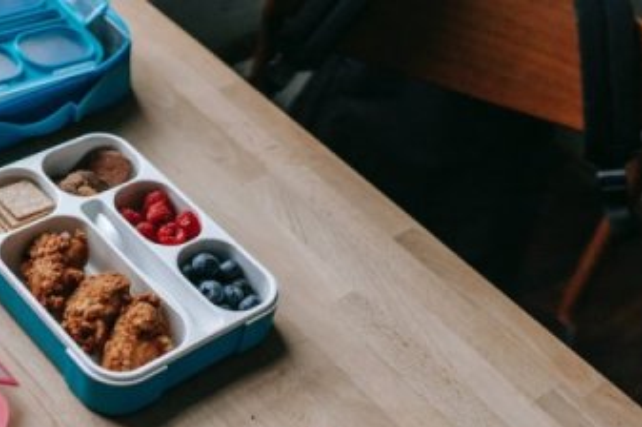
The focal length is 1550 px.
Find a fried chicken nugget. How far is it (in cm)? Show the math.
Location: (56, 267)
Edge pixels: (42, 305), (67, 233)
Size in the image = sqrt((67 - 42)^2 + (305 - 233)^2) = 76 px
Physical size ≈ 5.3 cm
Distance from the camera = focal length * physical size / size in the image = 1550 * 5.3 / 76 = 108.1 cm
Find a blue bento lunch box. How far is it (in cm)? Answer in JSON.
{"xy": [109, 256], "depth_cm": 109.6}
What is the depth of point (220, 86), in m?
1.297
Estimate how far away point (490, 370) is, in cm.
108.2
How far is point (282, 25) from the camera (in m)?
1.366
